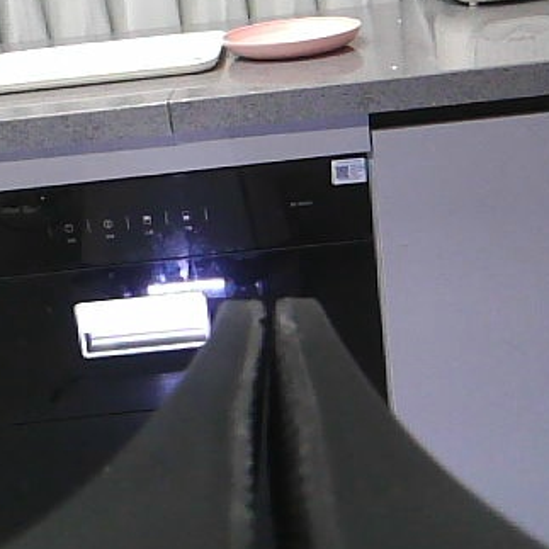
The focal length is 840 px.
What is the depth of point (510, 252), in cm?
102.3
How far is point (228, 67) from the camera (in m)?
1.116
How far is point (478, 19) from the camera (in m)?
1.257
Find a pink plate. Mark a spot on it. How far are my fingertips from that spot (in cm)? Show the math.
Where the fingertips would meet: at (271, 361), depth ≈ 12.0 cm
Pink plate: at (281, 46), depth ≈ 109.6 cm
Forward = object depth − fingertip depth = 109.6 − 12.0 = 97.6 cm
Right of the fingertips ≈ 1.4 cm
Down from the fingertips ≈ -16.7 cm
Straight-line distance = √(forward² + right² + down²) = √(97.6² + 1.4² + (-16.7)²) = 99.0 cm
